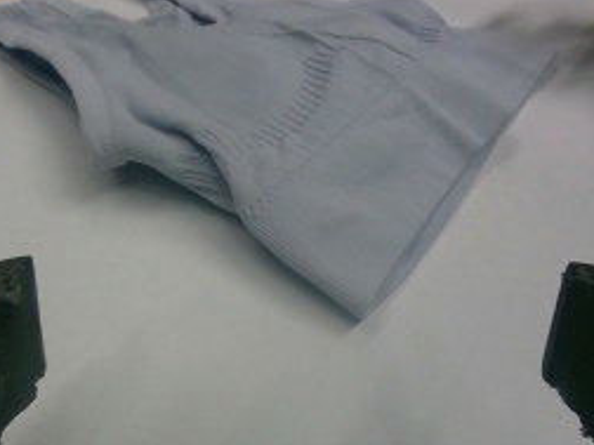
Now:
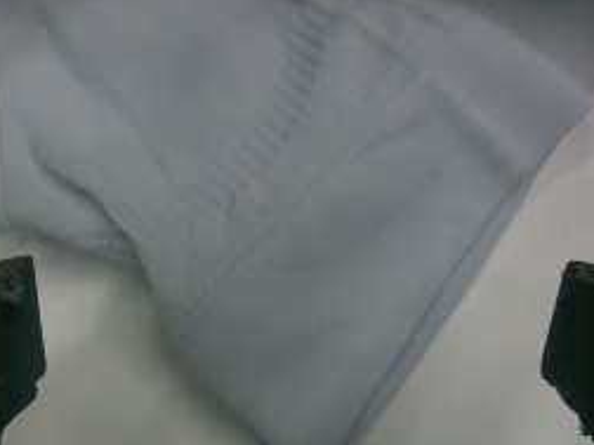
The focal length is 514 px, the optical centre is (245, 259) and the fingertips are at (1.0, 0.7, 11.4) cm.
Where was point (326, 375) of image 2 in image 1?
[359, 249]
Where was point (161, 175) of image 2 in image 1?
[226, 127]
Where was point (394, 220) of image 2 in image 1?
[393, 169]
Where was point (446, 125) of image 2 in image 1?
[421, 115]
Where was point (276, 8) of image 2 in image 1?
[295, 45]
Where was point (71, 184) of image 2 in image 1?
[164, 127]
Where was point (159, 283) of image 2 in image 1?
[234, 182]
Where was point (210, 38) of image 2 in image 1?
[252, 58]
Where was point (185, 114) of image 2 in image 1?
[238, 97]
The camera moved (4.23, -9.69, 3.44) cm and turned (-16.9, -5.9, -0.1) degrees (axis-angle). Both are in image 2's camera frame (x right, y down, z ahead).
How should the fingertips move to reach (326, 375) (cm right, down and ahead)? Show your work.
Match in image 1: (359, 249)
Lens distortion: small
Corrected for the turn = (359, 249) rotated by (16.9, 5.9, 0.1) degrees = (424, 89)
Disparity in y = 89 - 375 = -286 px
Pixels from centre = 89 - 259 = -170 px
Depth = (focal length · move down - pixels from centre · move ahead) / disparity = (514 · (-9.69) - (-170) · 3.44) / (-286) = (-4980.66 - (-584.8)) / (-286) = -4395.86 / (-286) = 15.4 cm
Right of the camera = (x - centre x) · depth / focal length = (326 - 245) · 15.4 / 514 = 2.4 cm
Down from the camera = (y - centre y) · depth / focal length = (375 - 259) · 15.4 / 514 = 3.5 cm
From the fingertips = (right, down, depth) - fingertips = (2.4, 3.5, 15.4) - (1.0, 0.7, 11.4) = (1.4, 2.8, 4.0) cm
Between the fingers? no
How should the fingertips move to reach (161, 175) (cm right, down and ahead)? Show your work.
Match in image 1: (226, 127)
Lens distortion: small
Corrected for the turn = (226, 127) rotated by (16.9, 5.9, 0.1) degrees = (281, -54)
Disparity in y = -54 - 175 = -229 px
Pixels from centre = -54 - 259 = -313 px
Depth = (focal length · move down - pixels from centre · move ahead) / disparity = (514 · (-9.69) - (-313) · 3.44) / (-229) = (-4980.66 - (-1076.72)) / (-229) = -3903.94 / (-229) = 17.0 cm
Right of the camera = (x - centre x) · depth / focal length = (161 - 245) · 17.0 / 514 = -2.8 cm
Down from the camera = (y - centre y) · depth / focal length = (175 - 259) · 17.0 / 514 = -2.8 cm
From the fingertips = (right, down, depth) - fingertips = (-2.8, -2.8, 17.0) - (1.0, 0.7, 11.4) = (-3.8, -3.5, 5.6) cm
Between the fingers? no
